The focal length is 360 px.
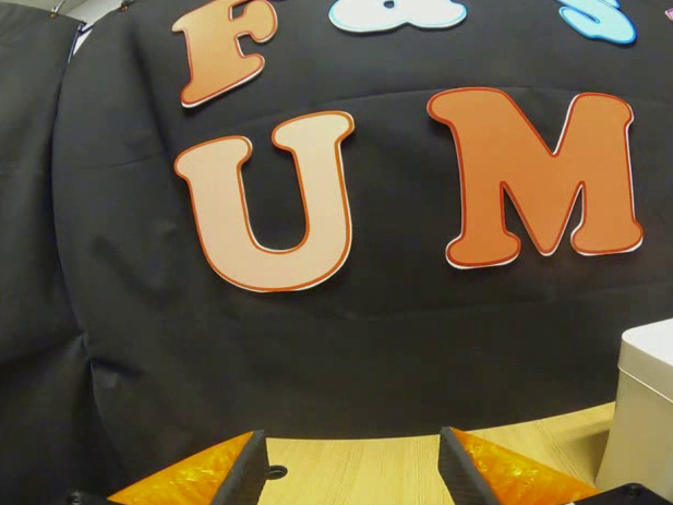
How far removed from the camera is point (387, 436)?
53.5cm

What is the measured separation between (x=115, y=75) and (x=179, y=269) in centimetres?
48.8

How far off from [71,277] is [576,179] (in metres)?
0.839

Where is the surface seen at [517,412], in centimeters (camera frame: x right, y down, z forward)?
(31.3, 30.7, 48.3)

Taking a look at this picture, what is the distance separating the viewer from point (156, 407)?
54.4 cm

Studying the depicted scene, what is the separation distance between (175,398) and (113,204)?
421 millimetres

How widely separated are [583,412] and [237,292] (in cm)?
66.7

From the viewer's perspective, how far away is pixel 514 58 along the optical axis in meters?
0.420

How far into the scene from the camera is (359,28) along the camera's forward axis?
46.2 centimetres

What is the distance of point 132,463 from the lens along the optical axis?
49.9 centimetres

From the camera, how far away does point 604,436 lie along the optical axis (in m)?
0.363

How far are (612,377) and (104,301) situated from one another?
93.8 cm

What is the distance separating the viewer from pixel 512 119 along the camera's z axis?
433mm

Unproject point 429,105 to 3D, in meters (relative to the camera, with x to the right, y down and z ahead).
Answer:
(0.130, -0.245, 0.454)

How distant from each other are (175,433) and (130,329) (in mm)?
253

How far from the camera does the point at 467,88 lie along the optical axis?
1.442 feet

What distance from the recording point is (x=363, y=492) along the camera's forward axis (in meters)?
0.390

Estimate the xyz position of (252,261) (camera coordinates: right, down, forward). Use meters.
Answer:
(-0.131, 0.014, 0.533)
